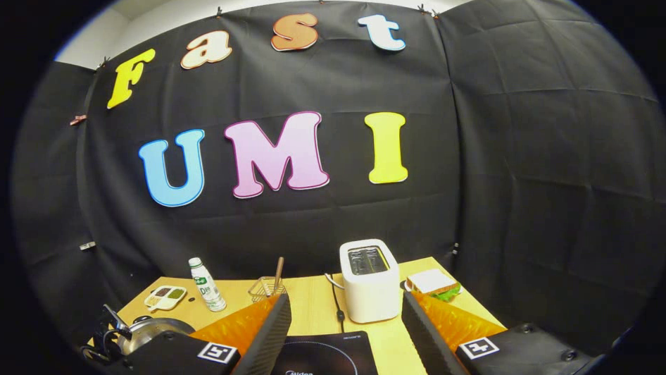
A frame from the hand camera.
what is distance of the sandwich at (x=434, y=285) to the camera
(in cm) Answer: 49.3
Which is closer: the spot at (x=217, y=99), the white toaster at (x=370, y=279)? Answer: white toaster at (x=370, y=279)
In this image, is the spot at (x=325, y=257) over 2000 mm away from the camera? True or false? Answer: false
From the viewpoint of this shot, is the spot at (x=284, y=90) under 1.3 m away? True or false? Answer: true
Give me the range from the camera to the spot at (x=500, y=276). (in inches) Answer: 28.2
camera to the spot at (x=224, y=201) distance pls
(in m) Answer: 0.804
